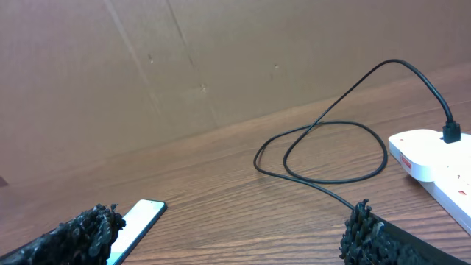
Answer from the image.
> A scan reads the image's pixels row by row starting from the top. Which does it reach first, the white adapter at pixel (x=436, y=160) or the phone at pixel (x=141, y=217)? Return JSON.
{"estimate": "the white adapter"}
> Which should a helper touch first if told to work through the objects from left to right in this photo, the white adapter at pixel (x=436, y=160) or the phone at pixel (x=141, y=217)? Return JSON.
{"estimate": "the phone"}
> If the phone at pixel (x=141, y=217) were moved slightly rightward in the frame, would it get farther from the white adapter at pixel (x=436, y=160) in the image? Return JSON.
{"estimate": "no"}
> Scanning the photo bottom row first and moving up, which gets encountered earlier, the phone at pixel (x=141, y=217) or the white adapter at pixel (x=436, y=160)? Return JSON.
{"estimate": "the phone"}
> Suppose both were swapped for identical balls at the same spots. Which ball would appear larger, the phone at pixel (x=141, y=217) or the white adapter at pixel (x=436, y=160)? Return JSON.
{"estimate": "the white adapter"}
